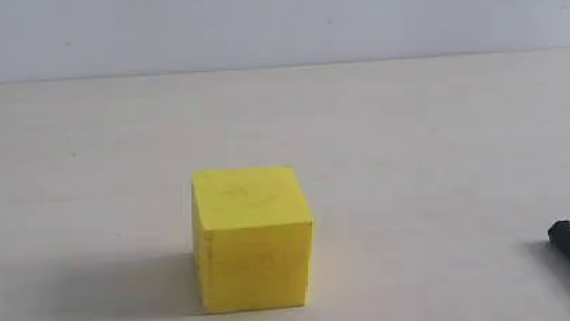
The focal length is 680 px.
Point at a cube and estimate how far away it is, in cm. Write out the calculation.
Location: (251, 236)
Opposite edges: (250, 169), (257, 310)
Size in the image = sqrt((257 - 250)^2 + (310 - 169)^2) = 141 px
Physical size: about 8.0 cm
Distance = focal length * physical size / size in the image = 680 * 8.0 / 141 = 38.6 cm
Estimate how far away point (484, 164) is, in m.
0.505
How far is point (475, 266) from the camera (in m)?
0.412
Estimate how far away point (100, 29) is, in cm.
60.5
